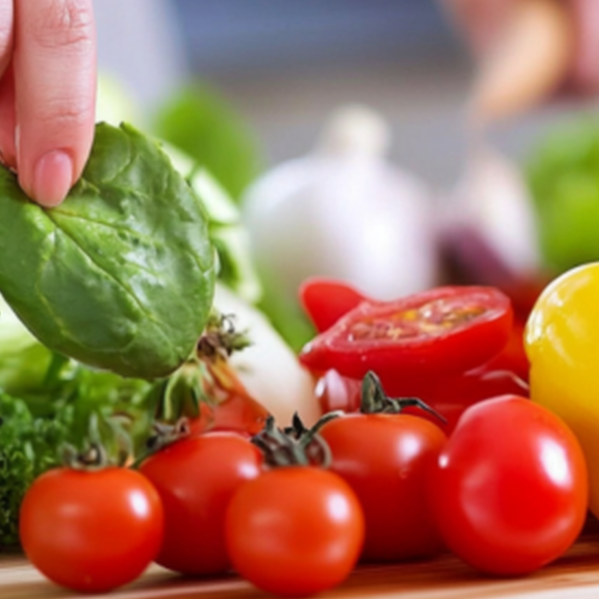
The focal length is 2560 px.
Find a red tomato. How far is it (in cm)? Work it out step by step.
Position in the image: (415, 335)
Edge pixels: (298, 357), (513, 317)
Apparent size = √((513 − 298)² + (357 − 317)²) = 219 px
True size ≈ 6.4 cm
Distance = focal length × true size / apparent size = 2560 × 6.4 / 219 = 74.8 cm
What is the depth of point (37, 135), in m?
0.684
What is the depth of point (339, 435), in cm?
71.4
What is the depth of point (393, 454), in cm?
70.8
